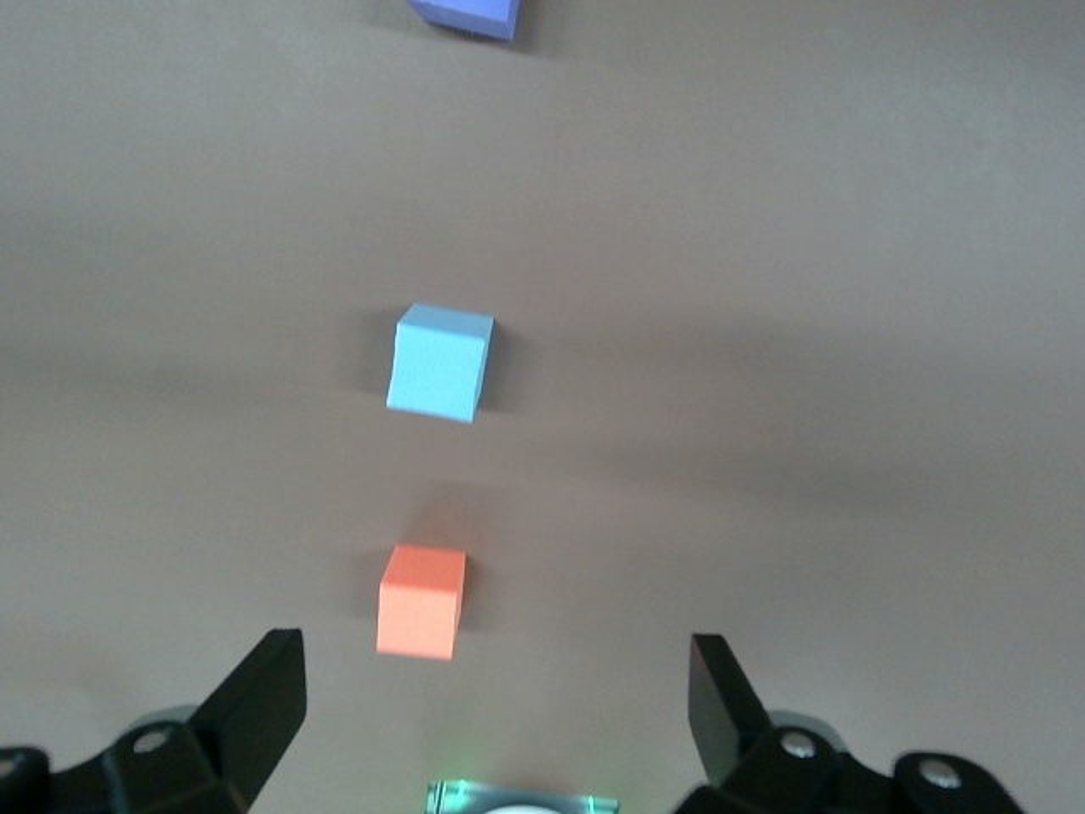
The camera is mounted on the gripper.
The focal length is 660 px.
Question: Need depth of the sky-blue block seen at [443, 343] from the camera.
A. 43.1 centimetres
B. 77.3 centimetres
C. 249.5 centimetres
D. 138.9 centimetres
Answer: A

Question: Can the hand, opened 3 centimetres, get around the sky-blue block seen at [443, 343]?
A. Yes
B. No
Answer: B

Question: How much is the width of the orange block seen at [424, 577]?
A. 11.5 centimetres
B. 6.1 centimetres
Answer: B

